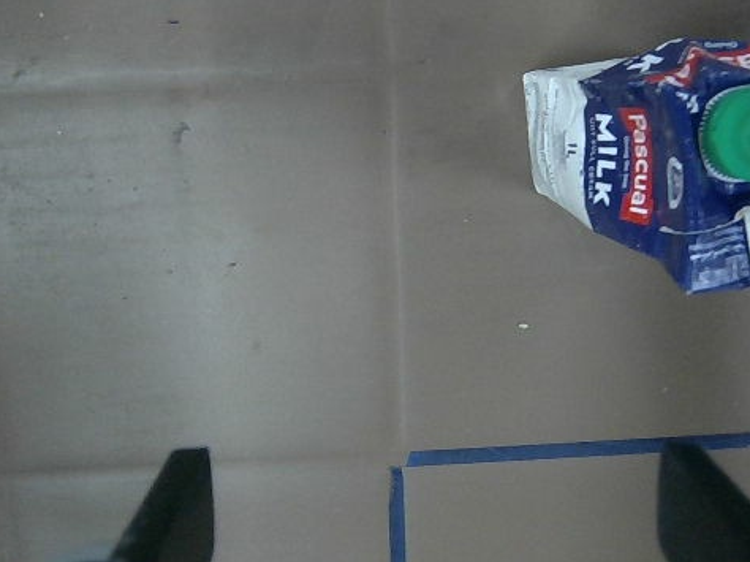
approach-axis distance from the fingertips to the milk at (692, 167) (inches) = 3.6
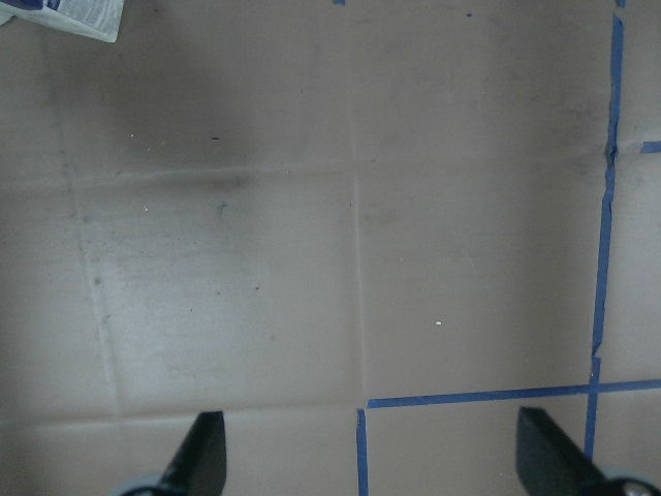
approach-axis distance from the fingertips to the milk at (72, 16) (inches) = 7.9
